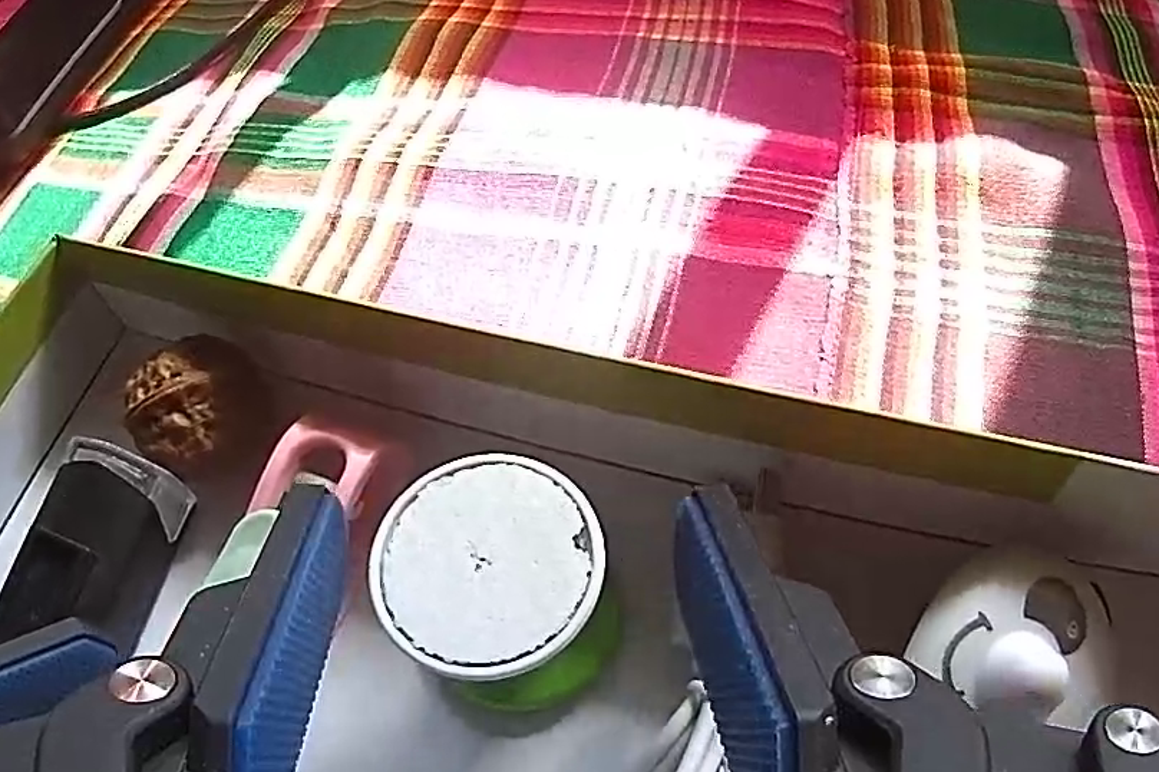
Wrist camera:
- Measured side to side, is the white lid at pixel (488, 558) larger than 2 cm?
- yes
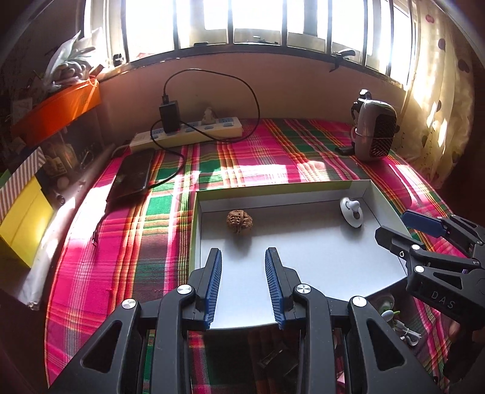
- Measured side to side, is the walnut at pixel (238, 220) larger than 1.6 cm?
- yes
